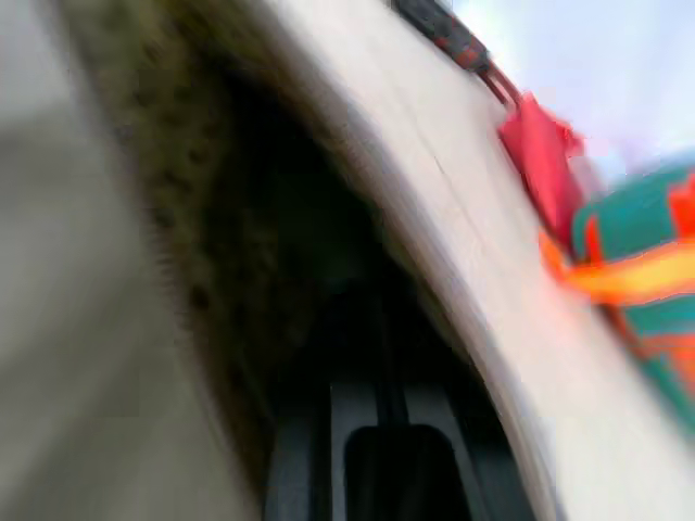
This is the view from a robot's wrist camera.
Input: Depth comparison between pixel (470, 89) and pixel (572, 212): which is farther?
A) pixel (572, 212)
B) pixel (470, 89)
Output: B
Input: At what distance from the camera does pixel (554, 294) appear?
A) 6 inches
B) 12 inches
Output: B
Input: Pixel (677, 223) is how far from the camera?
A) 12 inches
B) 6 inches
C) 8 inches
Output: A
